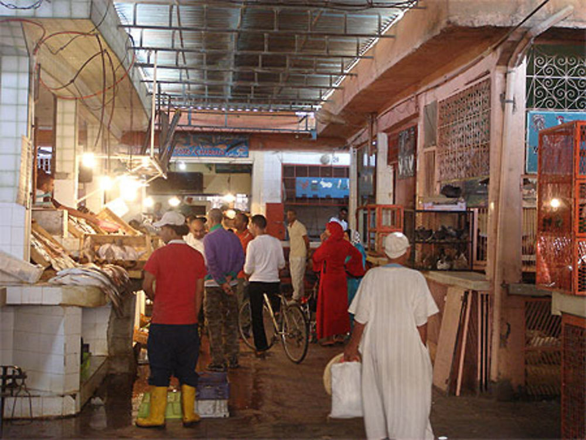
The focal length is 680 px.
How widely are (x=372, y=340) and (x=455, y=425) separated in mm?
1989

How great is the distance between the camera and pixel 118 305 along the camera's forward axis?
275 inches

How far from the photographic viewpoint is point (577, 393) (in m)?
4.94

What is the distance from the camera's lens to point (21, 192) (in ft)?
21.4

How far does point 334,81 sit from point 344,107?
51 centimetres

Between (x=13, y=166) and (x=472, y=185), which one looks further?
(x=472, y=185)

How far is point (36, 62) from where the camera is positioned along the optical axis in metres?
6.83

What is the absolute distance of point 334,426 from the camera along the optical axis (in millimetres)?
6066

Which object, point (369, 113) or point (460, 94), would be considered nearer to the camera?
point (460, 94)

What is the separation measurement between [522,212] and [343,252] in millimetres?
3022

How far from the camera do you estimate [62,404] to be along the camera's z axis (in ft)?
20.0

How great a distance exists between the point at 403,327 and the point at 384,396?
19.1 inches

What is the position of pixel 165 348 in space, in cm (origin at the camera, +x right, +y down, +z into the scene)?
(-109, 110, 584)

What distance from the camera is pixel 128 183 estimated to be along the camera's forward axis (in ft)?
41.8

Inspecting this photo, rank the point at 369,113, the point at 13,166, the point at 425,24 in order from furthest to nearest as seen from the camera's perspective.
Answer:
the point at 369,113 > the point at 425,24 > the point at 13,166

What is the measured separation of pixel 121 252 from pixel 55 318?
241 cm

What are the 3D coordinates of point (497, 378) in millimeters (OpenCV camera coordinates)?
(2136, 1650, 7137)

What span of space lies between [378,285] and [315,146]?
45.6 feet

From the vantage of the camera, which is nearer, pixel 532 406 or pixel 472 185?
pixel 532 406

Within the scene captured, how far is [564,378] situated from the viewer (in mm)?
5109

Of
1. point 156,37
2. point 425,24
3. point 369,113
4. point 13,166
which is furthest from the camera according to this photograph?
point 369,113

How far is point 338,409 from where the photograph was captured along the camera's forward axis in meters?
4.79

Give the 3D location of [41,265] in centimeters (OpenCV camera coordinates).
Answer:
(-249, 45, 676)
